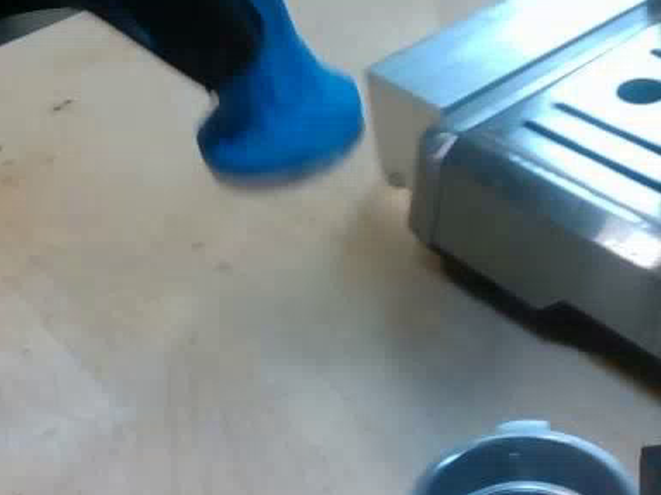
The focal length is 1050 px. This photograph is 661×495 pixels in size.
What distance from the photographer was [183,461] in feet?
1.156

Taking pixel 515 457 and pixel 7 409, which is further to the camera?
pixel 7 409

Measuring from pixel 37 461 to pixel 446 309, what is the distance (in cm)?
15.7

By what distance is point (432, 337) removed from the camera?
382 millimetres

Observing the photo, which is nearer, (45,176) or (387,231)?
(387,231)

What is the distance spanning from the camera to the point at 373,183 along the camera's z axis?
1.527ft

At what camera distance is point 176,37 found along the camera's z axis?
0.281m

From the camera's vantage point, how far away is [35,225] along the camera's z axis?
0.483 meters

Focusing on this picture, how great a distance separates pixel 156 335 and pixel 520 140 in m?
0.156

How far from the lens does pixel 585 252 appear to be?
13.05 inches

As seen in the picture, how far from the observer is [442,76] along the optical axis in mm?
424

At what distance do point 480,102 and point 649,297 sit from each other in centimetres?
11.8

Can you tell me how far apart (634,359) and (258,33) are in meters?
0.169

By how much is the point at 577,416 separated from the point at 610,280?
0.047 m

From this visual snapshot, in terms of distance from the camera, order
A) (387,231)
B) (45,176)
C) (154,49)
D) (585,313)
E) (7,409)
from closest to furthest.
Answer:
(154,49), (585,313), (7,409), (387,231), (45,176)

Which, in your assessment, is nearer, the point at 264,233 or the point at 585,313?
the point at 585,313

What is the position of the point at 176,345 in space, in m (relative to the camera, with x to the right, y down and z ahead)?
(-0.059, 0.038, 0.400)

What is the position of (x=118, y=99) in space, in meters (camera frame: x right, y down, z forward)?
(-0.113, -0.079, 0.567)

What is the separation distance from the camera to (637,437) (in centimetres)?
33.0

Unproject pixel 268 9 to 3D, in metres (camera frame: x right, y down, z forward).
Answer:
(-0.017, -0.064, 0.290)

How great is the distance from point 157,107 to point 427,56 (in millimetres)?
171

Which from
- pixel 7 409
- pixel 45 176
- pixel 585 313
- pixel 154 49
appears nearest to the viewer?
pixel 154 49

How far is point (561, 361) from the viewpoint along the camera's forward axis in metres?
0.361
